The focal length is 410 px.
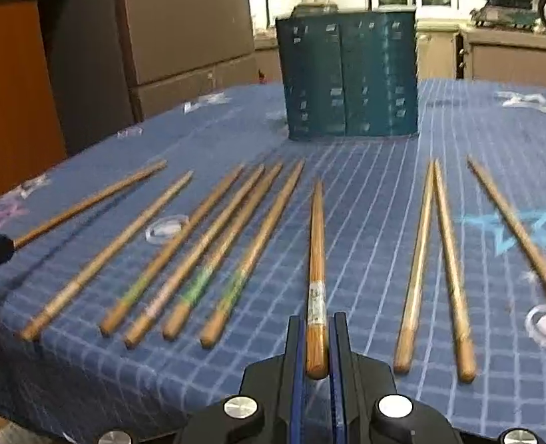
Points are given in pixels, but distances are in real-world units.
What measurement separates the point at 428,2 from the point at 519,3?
155.9 cm

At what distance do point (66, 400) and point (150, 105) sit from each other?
0.884 metres

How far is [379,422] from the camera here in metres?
0.075

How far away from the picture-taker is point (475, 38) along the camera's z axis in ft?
4.425

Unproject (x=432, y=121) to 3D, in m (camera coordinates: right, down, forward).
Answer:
(0.196, -0.125, 0.471)

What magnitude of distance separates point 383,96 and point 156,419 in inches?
14.17

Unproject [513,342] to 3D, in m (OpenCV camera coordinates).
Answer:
(0.104, 0.053, 0.151)

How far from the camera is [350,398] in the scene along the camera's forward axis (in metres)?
0.082

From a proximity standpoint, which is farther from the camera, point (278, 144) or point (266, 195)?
point (278, 144)

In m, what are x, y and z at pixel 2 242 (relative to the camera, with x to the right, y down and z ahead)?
(-0.182, 0.014, 0.232)

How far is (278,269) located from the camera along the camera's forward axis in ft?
0.767

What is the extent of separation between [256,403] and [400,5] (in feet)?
12.403

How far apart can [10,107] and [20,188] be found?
553 millimetres

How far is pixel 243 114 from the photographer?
0.623 meters

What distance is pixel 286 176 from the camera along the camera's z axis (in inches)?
14.28

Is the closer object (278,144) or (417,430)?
(417,430)

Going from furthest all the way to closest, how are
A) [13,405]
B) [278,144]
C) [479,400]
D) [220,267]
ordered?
[278,144] > [13,405] > [220,267] > [479,400]

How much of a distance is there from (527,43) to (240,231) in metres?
1.574

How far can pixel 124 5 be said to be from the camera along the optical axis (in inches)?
33.16

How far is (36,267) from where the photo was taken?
0.276m

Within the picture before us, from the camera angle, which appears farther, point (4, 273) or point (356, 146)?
point (356, 146)

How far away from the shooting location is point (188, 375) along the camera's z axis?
6.61 inches

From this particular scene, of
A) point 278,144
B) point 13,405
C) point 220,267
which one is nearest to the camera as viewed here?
point 220,267
